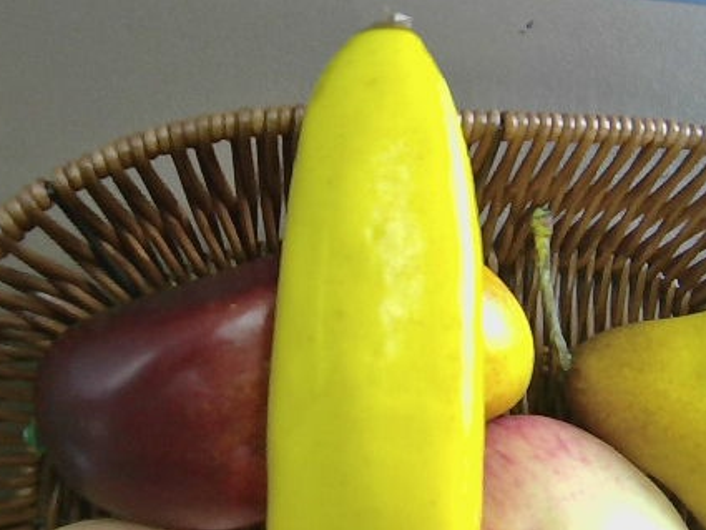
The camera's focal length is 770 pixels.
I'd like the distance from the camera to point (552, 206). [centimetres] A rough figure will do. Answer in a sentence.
The distance between the lens and point (552, 206) is 21 cm.
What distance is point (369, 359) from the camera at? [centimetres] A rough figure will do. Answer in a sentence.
Seen from the camera, point (369, 359) lies at a depth of 12 cm.
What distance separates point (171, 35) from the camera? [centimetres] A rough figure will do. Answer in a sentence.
From the viewpoint of this photo, point (171, 35) is 22 cm away.
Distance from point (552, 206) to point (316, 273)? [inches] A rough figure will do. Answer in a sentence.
The vector from point (316, 273) to point (552, 206) has a length of 4 in.
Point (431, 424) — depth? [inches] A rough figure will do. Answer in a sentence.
Point (431, 424) sits 5 in from the camera.
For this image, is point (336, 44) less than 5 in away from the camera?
no
